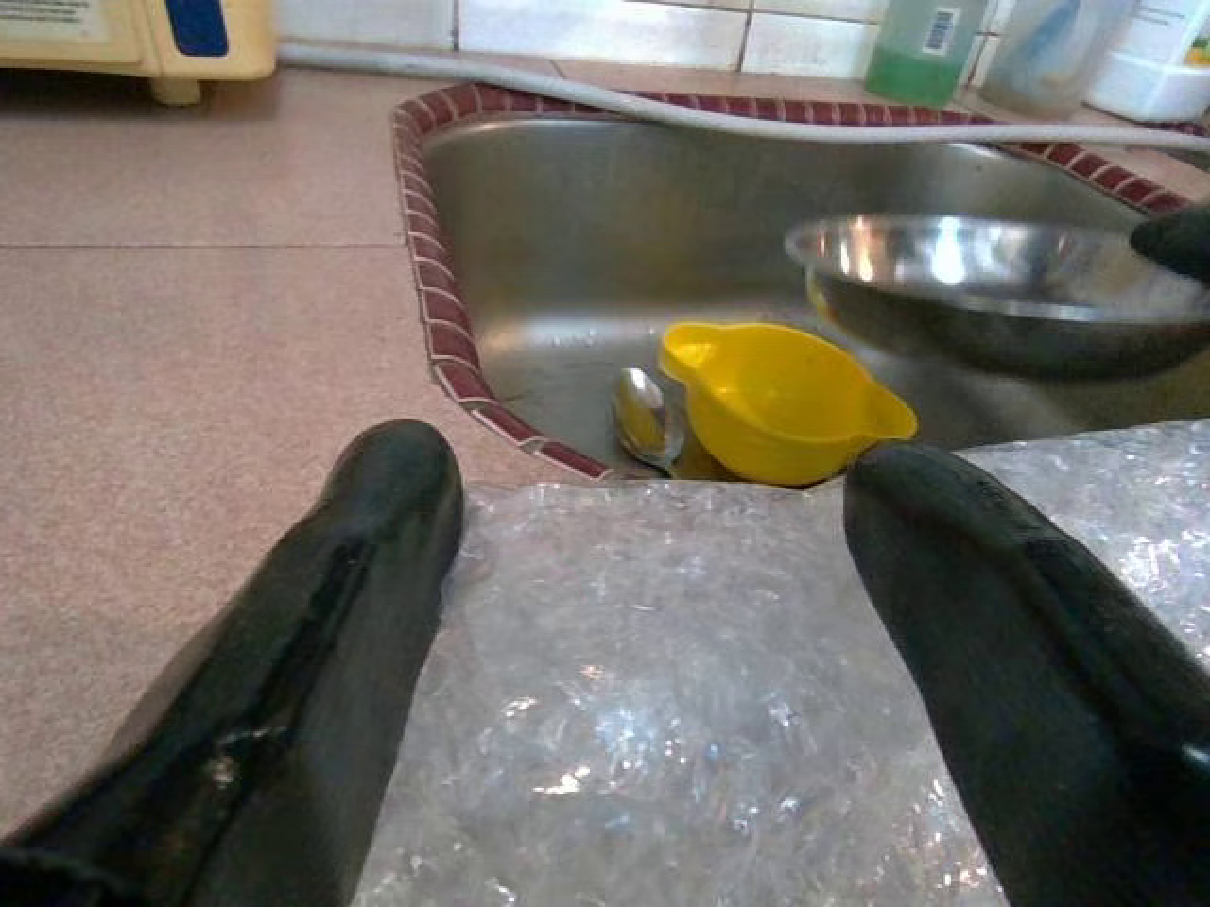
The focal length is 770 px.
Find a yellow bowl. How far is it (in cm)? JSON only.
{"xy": [783, 407], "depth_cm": 39.5}
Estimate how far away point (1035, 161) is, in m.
0.478
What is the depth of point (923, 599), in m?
0.086
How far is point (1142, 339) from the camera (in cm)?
23.8
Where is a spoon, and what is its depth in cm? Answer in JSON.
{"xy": [649, 426], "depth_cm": 41.5}
